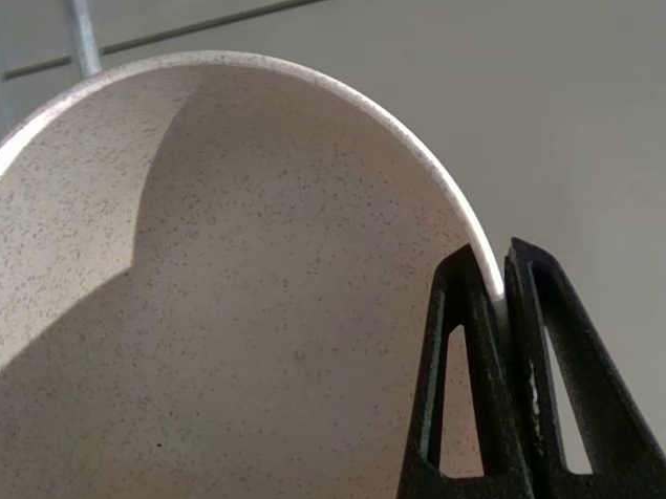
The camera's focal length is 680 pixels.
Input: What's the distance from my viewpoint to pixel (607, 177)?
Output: 26.8 cm
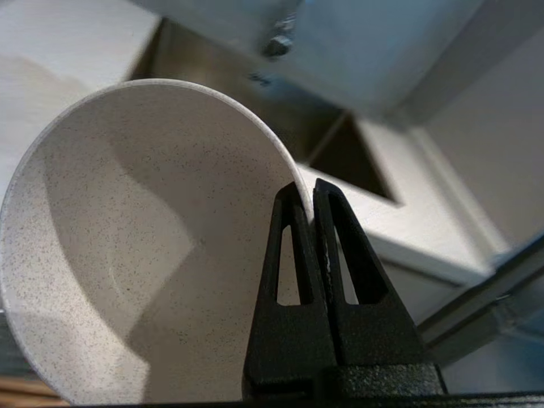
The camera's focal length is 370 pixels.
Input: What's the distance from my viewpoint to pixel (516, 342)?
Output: 71.0 cm
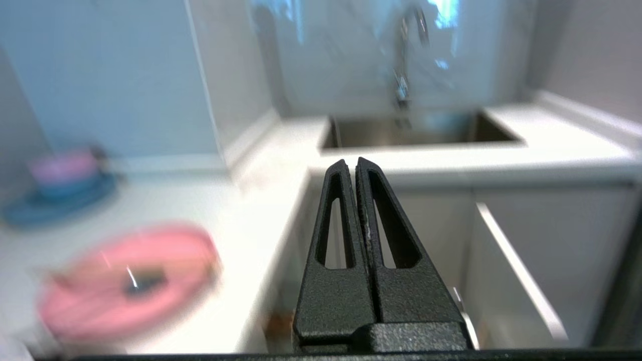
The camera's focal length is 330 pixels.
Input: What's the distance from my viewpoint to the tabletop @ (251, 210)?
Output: 58.2 cm
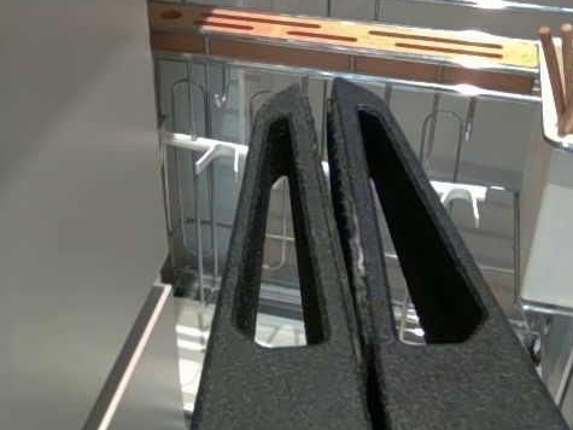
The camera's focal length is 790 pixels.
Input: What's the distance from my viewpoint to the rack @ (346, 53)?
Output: 65.0 cm
